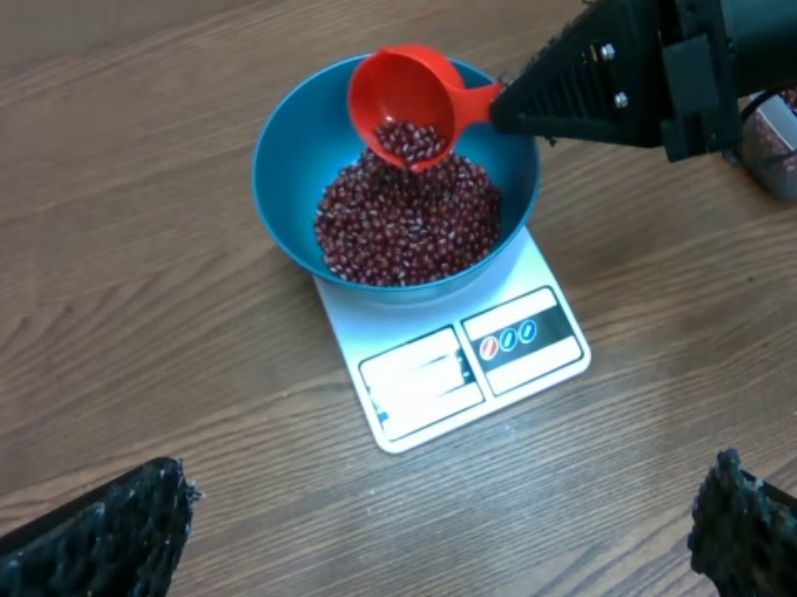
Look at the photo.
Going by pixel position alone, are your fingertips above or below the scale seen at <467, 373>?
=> Below.
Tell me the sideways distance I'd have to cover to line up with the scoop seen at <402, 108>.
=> Left 2.7 cm.
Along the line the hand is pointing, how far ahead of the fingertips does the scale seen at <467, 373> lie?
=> 22.5 cm.
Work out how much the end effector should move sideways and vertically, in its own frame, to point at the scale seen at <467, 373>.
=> Right 1.0 cm, then down 12.6 cm.
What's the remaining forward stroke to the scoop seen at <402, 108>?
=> 23.9 cm.
